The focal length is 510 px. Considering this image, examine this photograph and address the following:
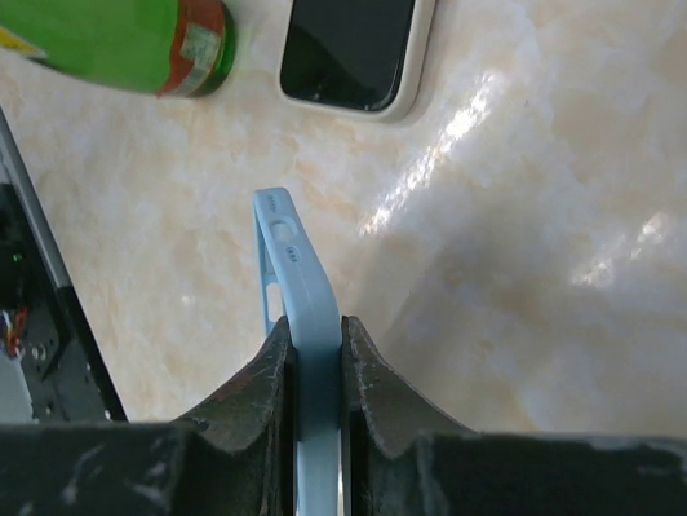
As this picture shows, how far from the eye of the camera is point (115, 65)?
0.24 m

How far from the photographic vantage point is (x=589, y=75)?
170mm

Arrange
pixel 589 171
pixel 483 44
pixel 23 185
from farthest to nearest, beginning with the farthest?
pixel 23 185
pixel 483 44
pixel 589 171

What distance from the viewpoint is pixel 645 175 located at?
16.0cm

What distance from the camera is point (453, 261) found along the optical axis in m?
0.20

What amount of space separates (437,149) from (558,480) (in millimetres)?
185

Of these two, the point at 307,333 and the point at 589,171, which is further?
the point at 589,171

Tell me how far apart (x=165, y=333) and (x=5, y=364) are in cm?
30.7

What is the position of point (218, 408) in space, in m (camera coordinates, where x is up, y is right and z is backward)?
(-0.025, -0.021, -0.084)

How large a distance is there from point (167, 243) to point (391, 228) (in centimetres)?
17.6

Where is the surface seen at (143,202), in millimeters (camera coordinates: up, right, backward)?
(39, -138, -348)

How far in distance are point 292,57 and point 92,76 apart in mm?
102

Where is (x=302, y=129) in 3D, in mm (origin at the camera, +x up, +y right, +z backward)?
(64, -20, -252)

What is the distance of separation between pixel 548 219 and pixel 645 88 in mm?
50

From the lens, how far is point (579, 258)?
173 millimetres

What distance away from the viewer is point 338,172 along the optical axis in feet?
0.78

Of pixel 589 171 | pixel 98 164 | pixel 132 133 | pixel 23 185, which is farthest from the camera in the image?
pixel 23 185

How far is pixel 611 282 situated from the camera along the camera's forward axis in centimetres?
16.7

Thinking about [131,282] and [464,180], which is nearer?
[464,180]

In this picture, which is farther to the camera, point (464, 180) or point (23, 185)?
point (23, 185)

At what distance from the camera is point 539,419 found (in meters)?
0.18

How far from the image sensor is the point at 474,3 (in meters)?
0.19

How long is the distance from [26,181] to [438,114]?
17.59 inches
